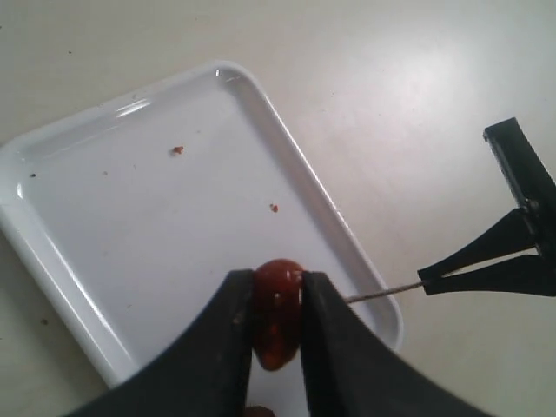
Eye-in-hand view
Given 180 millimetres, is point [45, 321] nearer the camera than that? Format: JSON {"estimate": false}
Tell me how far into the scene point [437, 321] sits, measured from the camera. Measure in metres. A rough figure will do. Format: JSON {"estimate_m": 0.37}
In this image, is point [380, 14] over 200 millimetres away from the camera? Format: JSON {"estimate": true}
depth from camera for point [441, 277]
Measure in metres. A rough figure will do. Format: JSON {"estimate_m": 0.25}
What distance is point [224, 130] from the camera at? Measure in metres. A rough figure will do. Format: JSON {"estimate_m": 0.31}
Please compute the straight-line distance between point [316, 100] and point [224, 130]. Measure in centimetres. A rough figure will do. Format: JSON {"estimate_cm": 10}
